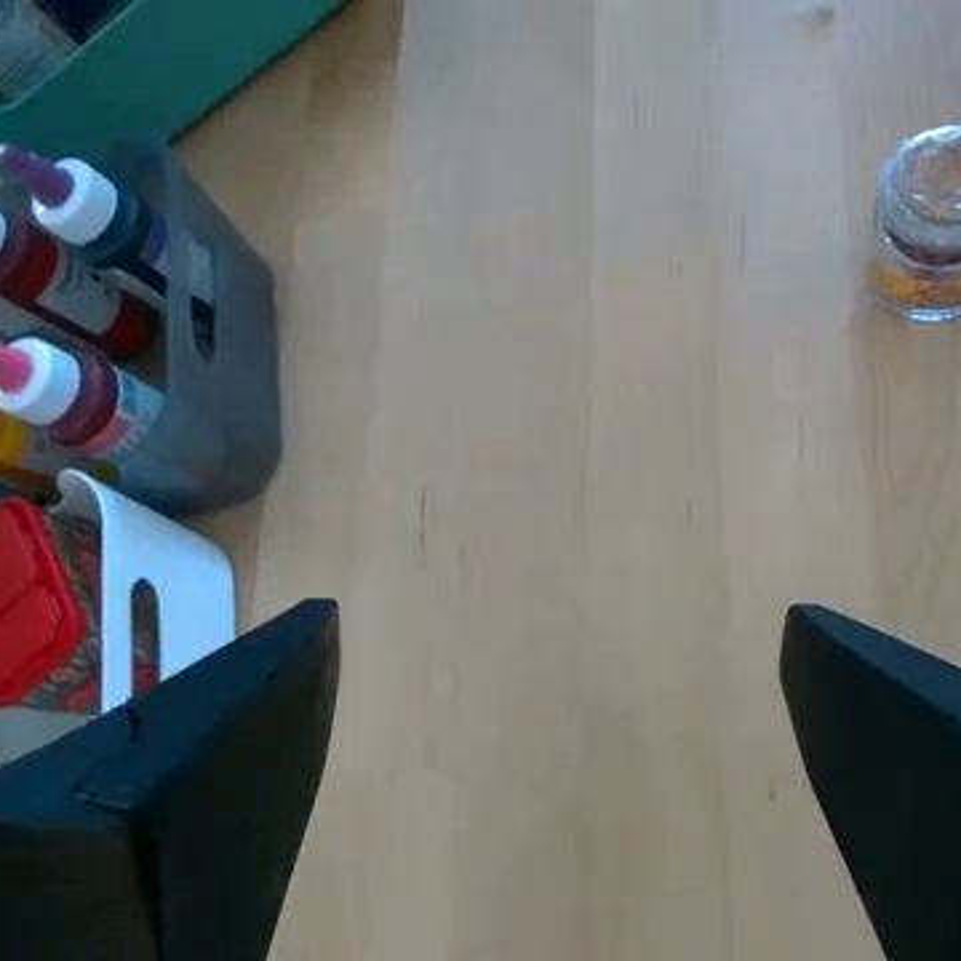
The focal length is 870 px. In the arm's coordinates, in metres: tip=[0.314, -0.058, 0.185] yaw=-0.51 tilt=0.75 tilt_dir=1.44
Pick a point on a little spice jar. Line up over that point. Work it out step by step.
Little spice jar: pixel (943, 220)
Where the gripper would land: (703, 730)
Offset right in the image ≈ 0.084 m
Offset up in the image ≈ 0.135 m
Image right, in the arm's axes = (cos(yaw), sin(yaw)) = (cos(-0.51), sin(-0.51)) = (0.873, -0.488)
Image up, in the arm's axes = (-sin(yaw), cos(yaw)) = (0.488, 0.873)
Move = offset right · image right + offset up · image up = 0.084 · (0.873, -0.488) + 0.135 · (0.488, 0.873) = (0.139, 0.077) m
New position = tip + move = (0.314, -0.058) + (0.139, 0.077) = (0.453, 0.019) m
Distance to move = √(0.139² + 0.077²) = 0.159 m
Lined up before moving (within 0.02 m)? 0.159 ≥ 0.02, so no
